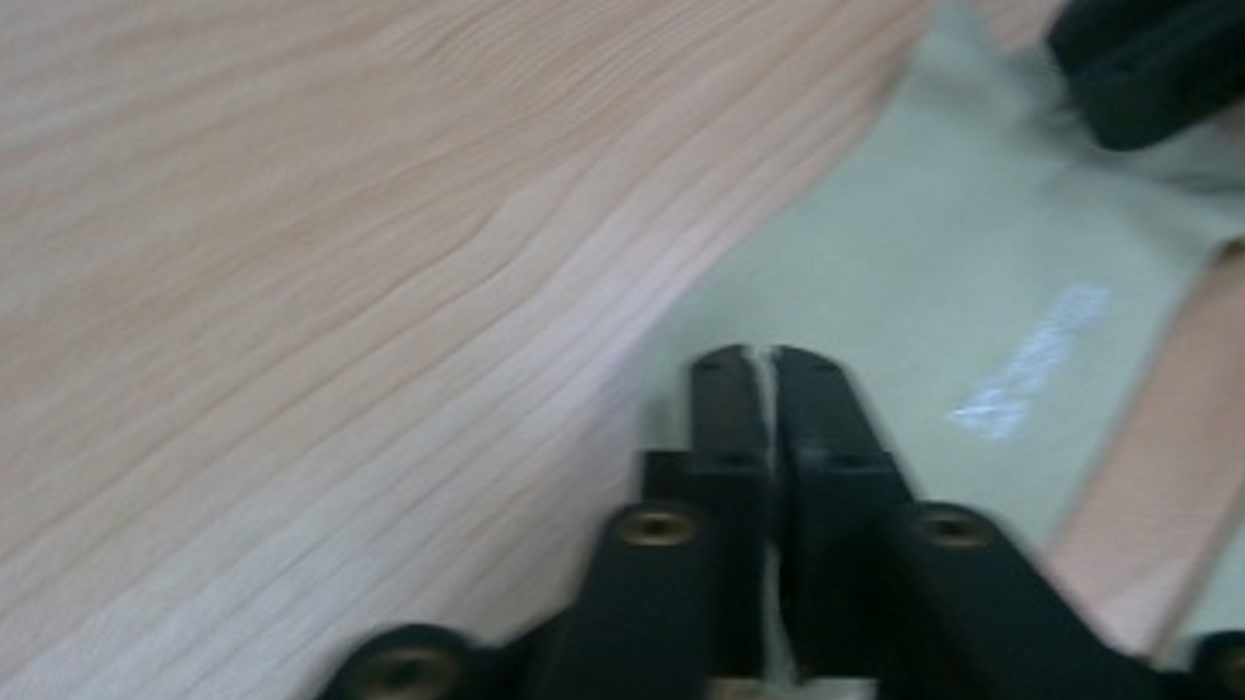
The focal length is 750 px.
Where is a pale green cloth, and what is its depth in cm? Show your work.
Position in the image: (981, 263)
Edges: (807, 195), (1110, 428)
Apparent size = √((1110 − 807)² + (428 − 195)²) = 382 px
True size ≈ 7.8 cm
Depth = focal length × true size ÷ apparent size = 750 × 7.8 ÷ 382 = 15.3 cm
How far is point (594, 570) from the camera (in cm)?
6.7
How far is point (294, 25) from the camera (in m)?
0.180
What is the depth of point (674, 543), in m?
0.071
